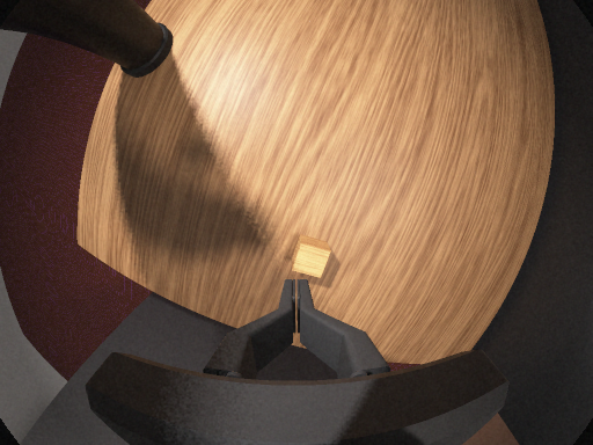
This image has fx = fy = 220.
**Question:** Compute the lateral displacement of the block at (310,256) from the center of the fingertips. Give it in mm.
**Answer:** Right by 17 mm

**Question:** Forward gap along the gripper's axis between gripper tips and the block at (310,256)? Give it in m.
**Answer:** 0.115 m

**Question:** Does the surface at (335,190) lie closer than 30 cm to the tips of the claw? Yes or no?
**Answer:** Yes

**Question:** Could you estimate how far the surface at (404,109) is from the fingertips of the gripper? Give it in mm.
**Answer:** 262 mm

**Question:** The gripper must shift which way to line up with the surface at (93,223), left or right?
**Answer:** Left

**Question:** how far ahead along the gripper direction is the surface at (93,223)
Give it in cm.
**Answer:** 14.6 cm

